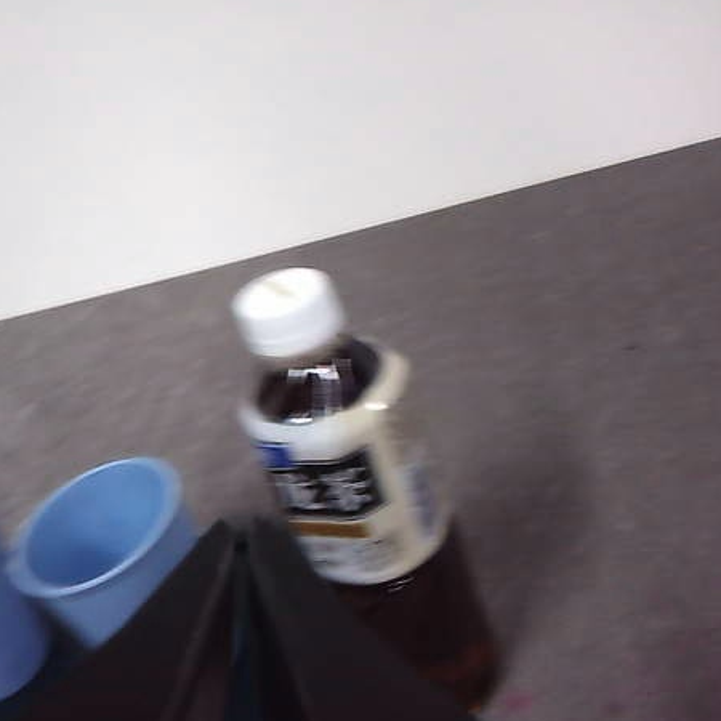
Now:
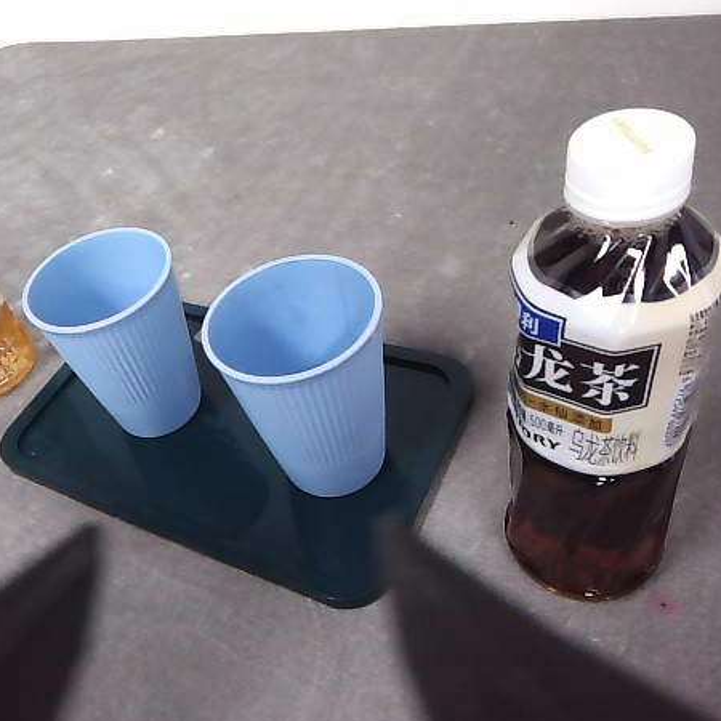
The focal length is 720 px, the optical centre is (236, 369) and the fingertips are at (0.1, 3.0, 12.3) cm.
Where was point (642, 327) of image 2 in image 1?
[347, 432]
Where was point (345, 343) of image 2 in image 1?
[152, 527]
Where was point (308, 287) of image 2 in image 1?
[111, 492]
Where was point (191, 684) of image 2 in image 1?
out of view
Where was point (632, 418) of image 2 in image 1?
[384, 517]
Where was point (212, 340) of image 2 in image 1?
[32, 565]
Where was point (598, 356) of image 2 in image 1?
[327, 467]
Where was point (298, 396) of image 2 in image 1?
[117, 591]
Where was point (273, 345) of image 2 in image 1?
[92, 555]
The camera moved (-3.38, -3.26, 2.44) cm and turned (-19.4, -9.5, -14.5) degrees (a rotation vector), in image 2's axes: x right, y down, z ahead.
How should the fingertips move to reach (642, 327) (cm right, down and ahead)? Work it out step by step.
In image 1: (347, 432)
Lens distortion: small
Corrected for the turn = (347, 432) rotated by (19.4, 9.5, 14.5) degrees = (489, 228)
Disparity in x = 489 - 642 = -153 px
Pixels from centre = 489 - 236 = 253 px
Depth = (focal length * move right - pixels from centre * move ahead) / disparity = (720 * (-3.38) - 253 * 2.44) / (-153) = (-2433.6 - 617.32) / (-153) = -3050.92 / (-153) = 19.9 cm
Right of the camera = (x - centre x) * depth / focal length = (642 - 236) * 19.9 / 720 = 11.2 cm
Down from the camera = (y - centre y) * depth / focal length = (327 - 369) * 19.9 / 720 = -1.2 cm
Offset = (right, down, depth) - fingertips = (11.2, -1.2, 19.9) - (0.1, 3.0, 12.3) = (11.1, -4.2, 7.6) cm
If I closed now, would that point be between the fingertips? no
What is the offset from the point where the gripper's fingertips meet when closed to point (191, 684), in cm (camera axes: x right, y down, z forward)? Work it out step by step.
In image 1: out of view, so can't triangulate
Depth ≈ 33.3 cm
Right of the camera = (x - centre x) * depth / focal length = (191 - 236) * 33.3 / 720 = -2.1 cm
Down from the camera = (y - centre y) * depth / focal length = (684 - 369) * 33.3 / 720 = 14.6 cm
Offset = (right, down, depth) - fingertips = (-2.1, 14.6, 33.3) - (0.1, 3.0, 12.3) = (-2.2, 11.6, 21.0) cm
If I closed now, would that point be between the fingertips? no
